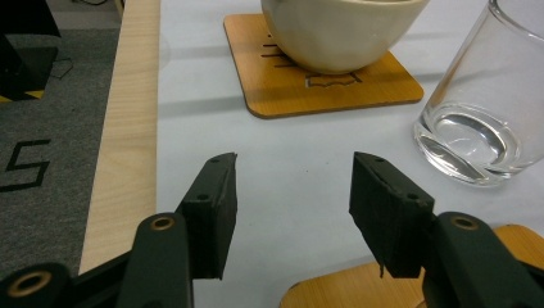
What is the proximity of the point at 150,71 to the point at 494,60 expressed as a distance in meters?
0.236

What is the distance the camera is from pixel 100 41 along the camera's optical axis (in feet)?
4.462

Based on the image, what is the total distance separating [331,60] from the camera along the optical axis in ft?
0.616

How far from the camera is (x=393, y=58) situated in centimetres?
24.2

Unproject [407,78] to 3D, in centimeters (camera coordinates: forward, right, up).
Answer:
(22.5, 11.0, 6.1)

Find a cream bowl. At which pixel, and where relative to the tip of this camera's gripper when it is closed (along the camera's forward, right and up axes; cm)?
[340,32], offset (5.3, 3.2, 8.1)

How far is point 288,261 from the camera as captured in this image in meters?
0.130

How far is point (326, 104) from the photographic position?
0.195m

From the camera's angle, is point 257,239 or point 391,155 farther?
point 391,155

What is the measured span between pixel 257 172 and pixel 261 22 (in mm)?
168

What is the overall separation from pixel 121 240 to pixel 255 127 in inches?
3.95

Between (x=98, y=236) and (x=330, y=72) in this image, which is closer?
(x=98, y=236)

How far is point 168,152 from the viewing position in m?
0.163

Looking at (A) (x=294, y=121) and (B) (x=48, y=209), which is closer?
(A) (x=294, y=121)

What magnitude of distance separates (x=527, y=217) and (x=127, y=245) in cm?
22.2

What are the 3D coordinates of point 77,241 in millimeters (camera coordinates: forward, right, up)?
(749, -526, -237)

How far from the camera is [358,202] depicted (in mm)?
93

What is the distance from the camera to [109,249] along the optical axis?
145mm

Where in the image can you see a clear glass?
(481, 121)
